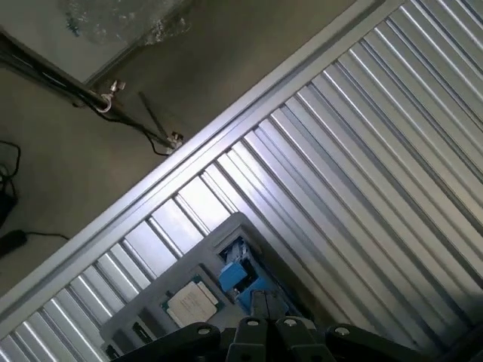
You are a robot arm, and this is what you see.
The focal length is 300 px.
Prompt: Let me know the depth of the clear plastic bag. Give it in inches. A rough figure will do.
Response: about 41 in

